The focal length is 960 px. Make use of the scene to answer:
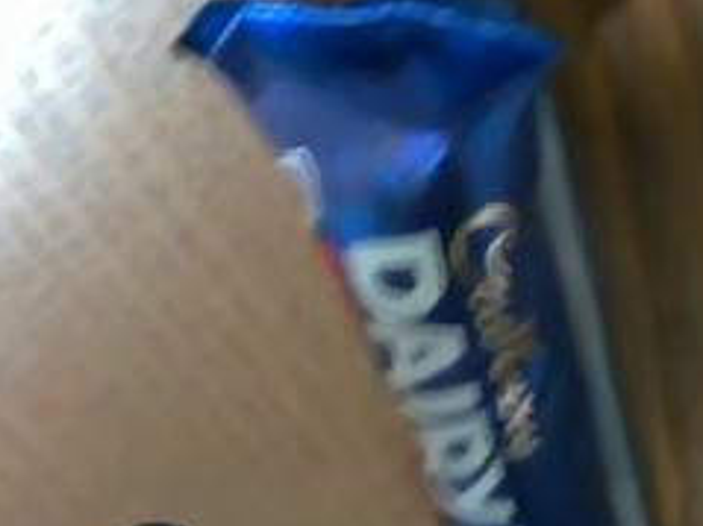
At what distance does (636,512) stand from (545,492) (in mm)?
35

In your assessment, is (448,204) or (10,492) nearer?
(448,204)

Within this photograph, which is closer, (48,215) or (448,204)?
(448,204)

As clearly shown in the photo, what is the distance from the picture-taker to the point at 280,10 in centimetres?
9.7

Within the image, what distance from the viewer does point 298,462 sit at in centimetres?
14.7

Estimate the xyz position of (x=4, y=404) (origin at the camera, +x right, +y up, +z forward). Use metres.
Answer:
(-0.045, -0.019, 0.142)

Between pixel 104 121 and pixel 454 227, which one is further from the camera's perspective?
pixel 104 121

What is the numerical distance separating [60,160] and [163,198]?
0.48 inches

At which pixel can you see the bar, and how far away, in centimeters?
(477, 418), 10.7 centimeters

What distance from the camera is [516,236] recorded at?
10.1cm

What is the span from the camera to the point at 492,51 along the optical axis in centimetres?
9.3

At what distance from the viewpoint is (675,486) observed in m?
0.148

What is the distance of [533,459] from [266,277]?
43mm

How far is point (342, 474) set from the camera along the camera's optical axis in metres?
0.148

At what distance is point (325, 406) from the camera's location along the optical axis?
0.142 meters

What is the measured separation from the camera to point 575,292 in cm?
11.8

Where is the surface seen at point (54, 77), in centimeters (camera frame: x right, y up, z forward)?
(-3.3, 2.1, 12.0)
